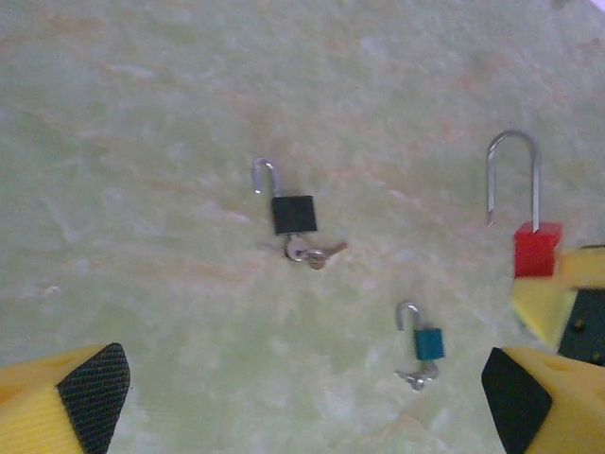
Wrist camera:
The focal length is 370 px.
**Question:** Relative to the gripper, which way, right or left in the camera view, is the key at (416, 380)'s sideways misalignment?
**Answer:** Right.

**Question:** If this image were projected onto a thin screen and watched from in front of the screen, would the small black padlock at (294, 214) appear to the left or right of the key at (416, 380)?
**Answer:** Left.

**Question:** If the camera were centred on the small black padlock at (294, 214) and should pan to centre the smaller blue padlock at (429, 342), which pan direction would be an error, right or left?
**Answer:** Left.

